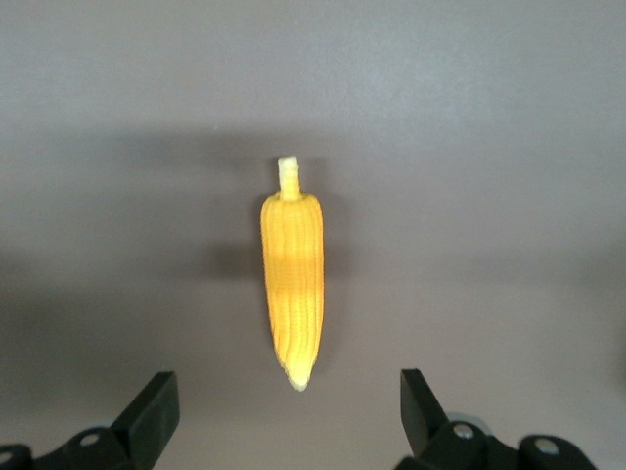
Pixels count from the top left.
The point at (82, 346): less than 60 centimetres from camera? Reply YES or NO.
=> YES
For this photo, is the point at (376, 87) or the point at (335, 382) closer to the camera?
=> the point at (376, 87)
Distance from the point at (306, 210) to the point at (376, 87)? Round it. Spell it out.
=> eleven centimetres
Which has the lower depth value, the point at (83, 167) or the point at (201, 404)?
=> the point at (83, 167)
Range to the point at (362, 215)? Round it. Spell it out.
=> thirty-two centimetres
How far does the point at (306, 210) lie from the point of view of this shot? Round it. Spell it out.
=> twenty-nine centimetres
